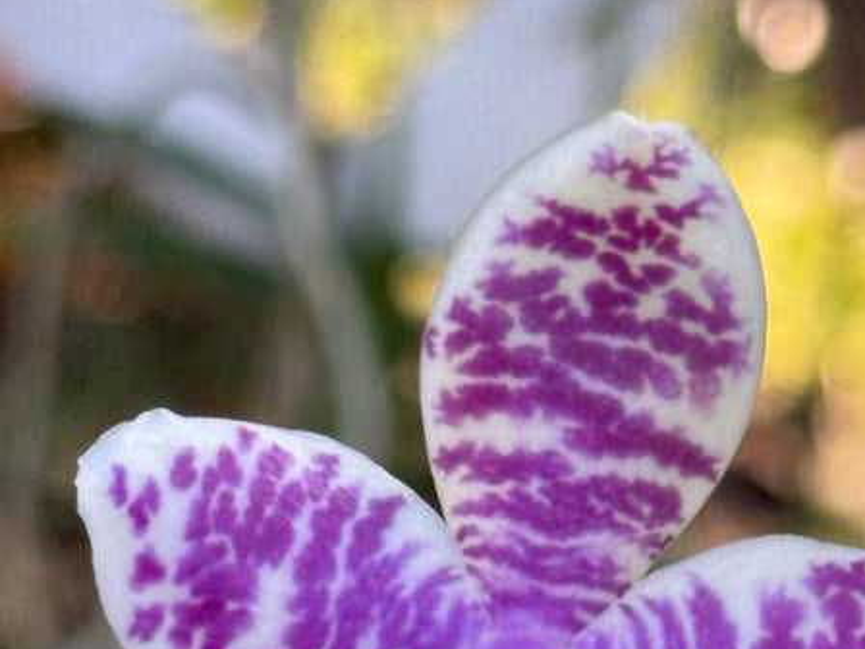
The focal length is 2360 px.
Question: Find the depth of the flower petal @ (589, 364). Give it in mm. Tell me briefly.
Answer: I'd say 130 mm.

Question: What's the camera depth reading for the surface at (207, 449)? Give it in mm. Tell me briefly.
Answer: The depth is 127 mm.

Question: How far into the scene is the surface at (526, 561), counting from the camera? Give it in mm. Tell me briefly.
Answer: About 135 mm.

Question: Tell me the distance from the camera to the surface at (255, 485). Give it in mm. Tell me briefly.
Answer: Maybe 129 mm.

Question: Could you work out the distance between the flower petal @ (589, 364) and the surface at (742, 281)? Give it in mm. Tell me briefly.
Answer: Roughly 10 mm.

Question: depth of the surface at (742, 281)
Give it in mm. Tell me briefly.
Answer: Roughly 125 mm from the viewpoint.

